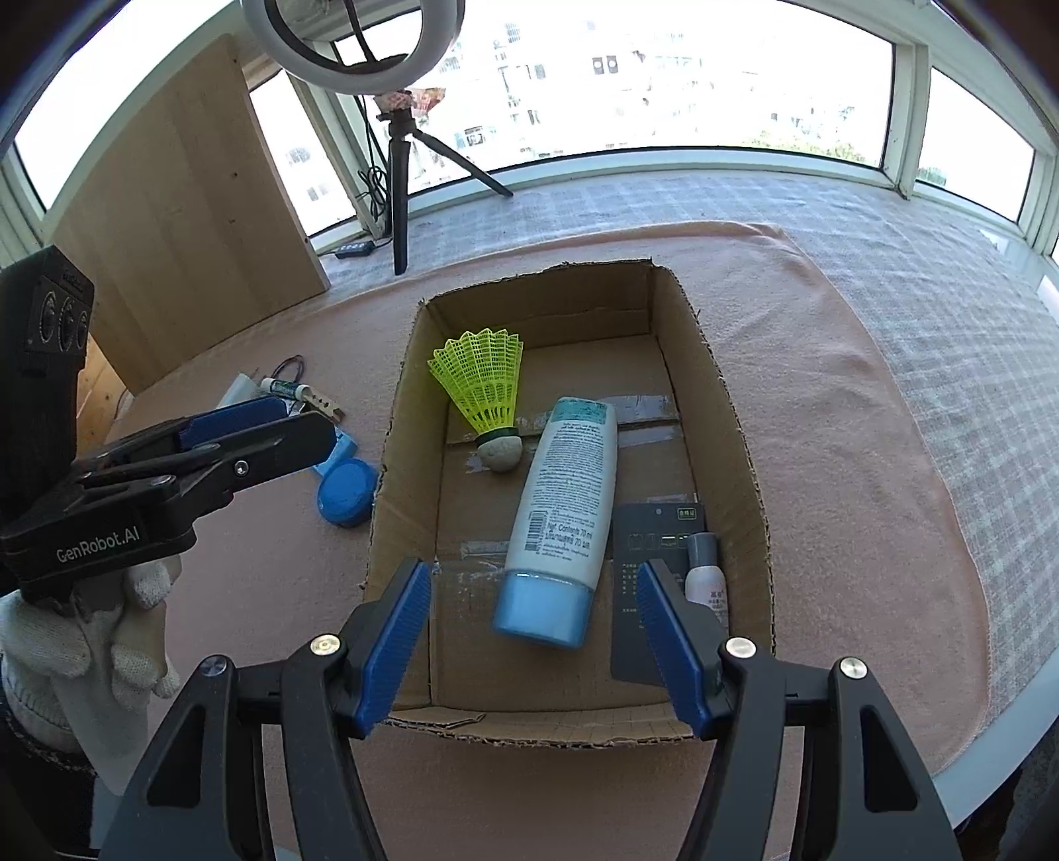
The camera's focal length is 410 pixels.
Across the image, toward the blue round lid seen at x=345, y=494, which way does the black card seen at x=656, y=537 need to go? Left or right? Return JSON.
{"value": "left"}

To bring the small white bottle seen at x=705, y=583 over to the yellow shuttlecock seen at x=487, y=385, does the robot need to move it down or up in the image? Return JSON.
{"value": "up"}

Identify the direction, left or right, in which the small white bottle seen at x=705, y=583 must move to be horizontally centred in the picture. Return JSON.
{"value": "left"}

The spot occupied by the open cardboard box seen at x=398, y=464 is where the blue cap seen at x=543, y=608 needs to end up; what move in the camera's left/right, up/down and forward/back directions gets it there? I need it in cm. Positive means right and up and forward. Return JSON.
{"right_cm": -7.7, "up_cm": 6.5, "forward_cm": 3.7}

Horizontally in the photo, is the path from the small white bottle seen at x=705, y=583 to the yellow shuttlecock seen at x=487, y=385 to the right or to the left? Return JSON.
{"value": "left"}

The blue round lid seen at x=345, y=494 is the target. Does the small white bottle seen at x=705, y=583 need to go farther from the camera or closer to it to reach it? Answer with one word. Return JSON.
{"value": "farther"}

